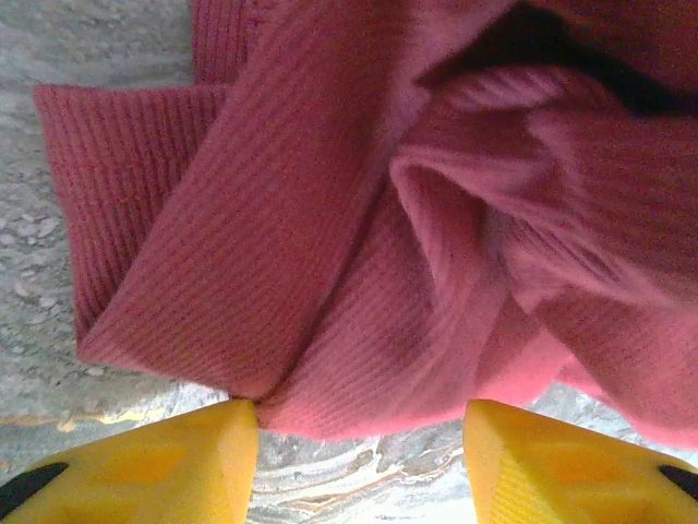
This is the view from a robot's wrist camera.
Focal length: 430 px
Question: How do I reposition the tool tip sideways and up or down so it's aimed at the ribbed cloth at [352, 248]?
Answer: Left: 0.2 centimeters, then up: 3.7 centimeters

Question: How far does the hand need to go straight ahead to be even with the ribbed cloth?
Answer: 1.1 centimeters

